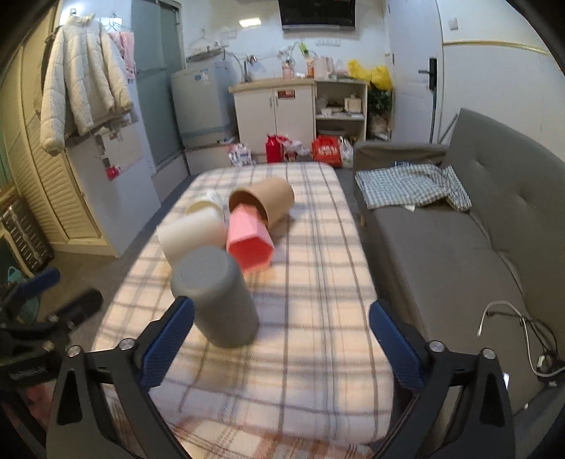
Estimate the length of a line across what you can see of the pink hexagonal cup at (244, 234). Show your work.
Physical span: about 10.1 cm
Edge pixels: (233, 210), (260, 269)
Apparent span = sqrt((260 - 233)^2 + (269 - 210)^2) = 65 px
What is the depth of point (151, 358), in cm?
6.1
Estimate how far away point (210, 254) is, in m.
0.19
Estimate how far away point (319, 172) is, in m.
0.56
